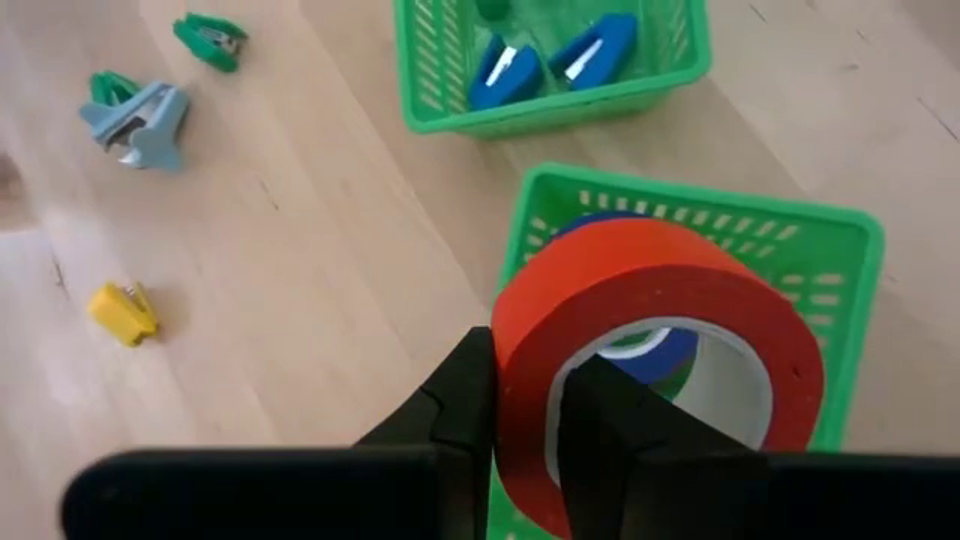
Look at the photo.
If the blue staple remover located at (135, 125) drifted to the right in the image and the red tape roll didn't move, would the two get closer horizontally?
A: yes
B: no
A

Suppose a depth sensor read the red tape roll as exactly as far away as the blue staple remover, and the reading for the blue staple remover was accurate. Was the reading for the red tape roll too low or too high?
A: too low
B: too high
B

If x-coordinates increased from the right edge toward the left edge, would the red tape roll have a higher x-coordinate than the blue staple remover?
A: no
B: yes
A

If the blue staple remover and the red tape roll were towed in a line straight toward the camera, would the blue staple remover be in front?
A: no
B: yes
A

